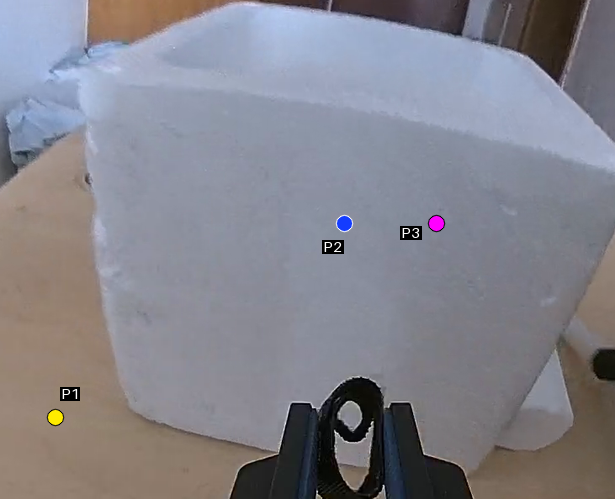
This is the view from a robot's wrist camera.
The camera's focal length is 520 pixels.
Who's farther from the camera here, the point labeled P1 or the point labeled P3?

the point labeled P1

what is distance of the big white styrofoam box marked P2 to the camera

~5.9 in

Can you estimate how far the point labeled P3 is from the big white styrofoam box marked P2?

~1.0 in

